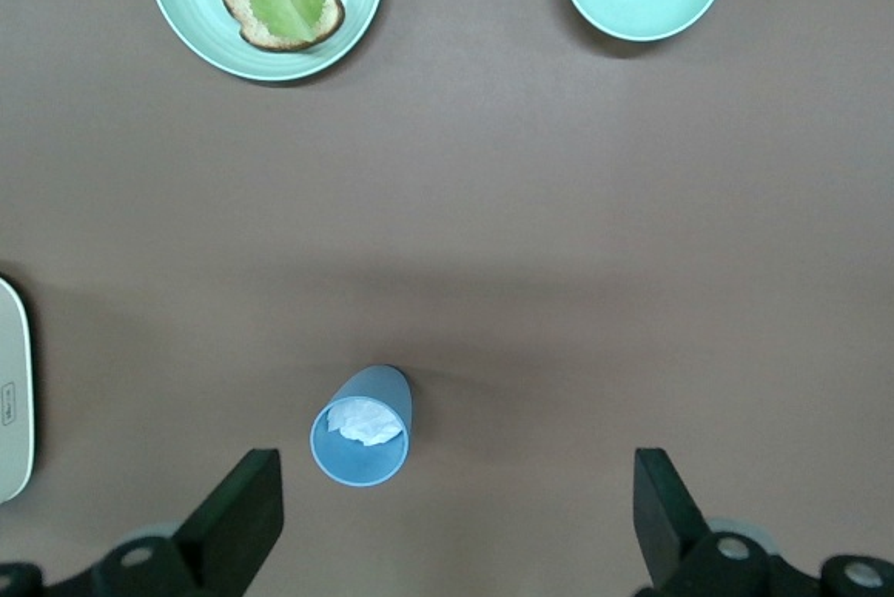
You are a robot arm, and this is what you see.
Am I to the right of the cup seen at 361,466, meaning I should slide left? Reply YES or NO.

YES

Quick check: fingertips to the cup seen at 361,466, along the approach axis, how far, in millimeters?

333

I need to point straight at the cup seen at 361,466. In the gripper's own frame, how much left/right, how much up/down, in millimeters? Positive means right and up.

(-107, -166)

